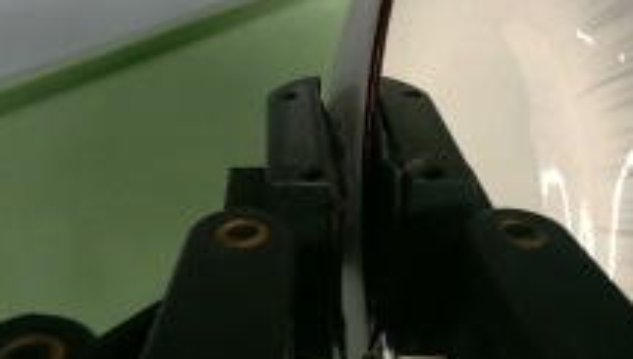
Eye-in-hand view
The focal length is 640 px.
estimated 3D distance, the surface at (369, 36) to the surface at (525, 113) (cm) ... 12.4
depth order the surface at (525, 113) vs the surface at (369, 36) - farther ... surface at (525, 113)
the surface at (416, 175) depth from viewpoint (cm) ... 8.2
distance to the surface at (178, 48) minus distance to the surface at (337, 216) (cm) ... 16.2
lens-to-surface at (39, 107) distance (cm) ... 21.2
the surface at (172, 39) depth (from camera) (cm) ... 23.9
